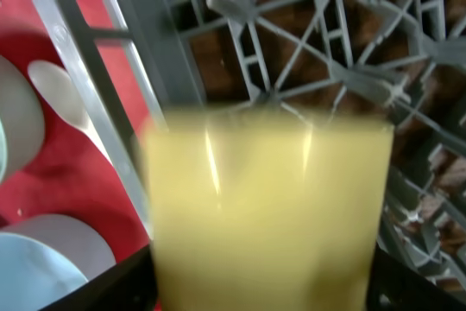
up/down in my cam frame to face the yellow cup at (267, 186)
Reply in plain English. Up, in its own frame.
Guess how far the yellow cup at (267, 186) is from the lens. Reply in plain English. Estimated at 0.066 m.
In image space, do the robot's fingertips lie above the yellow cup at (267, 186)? No.
